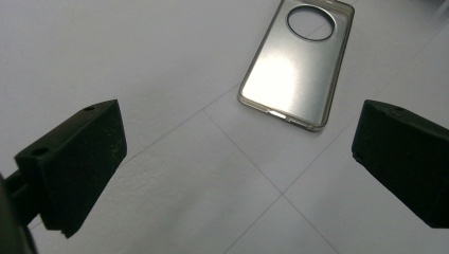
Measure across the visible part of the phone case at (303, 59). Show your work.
True size ≈ 8.1 cm
Opposite edges: (261, 45), (339, 71)
Size in pixels = √((339 − 261)² + (71 − 45)²) = 82 px
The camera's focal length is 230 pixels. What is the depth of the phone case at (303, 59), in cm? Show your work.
Distance from the camera = focal length × true size / size in pixels = 230 × 8.1 / 82 = 22.7 cm
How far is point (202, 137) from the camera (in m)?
0.186
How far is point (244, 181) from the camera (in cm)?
17.3
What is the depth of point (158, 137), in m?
0.182
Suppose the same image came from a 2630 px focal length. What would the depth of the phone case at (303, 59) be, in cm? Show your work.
Distance from the camera = focal length × true size / size in pixels = 2630 × 8.1 / 82 = 259.8 cm
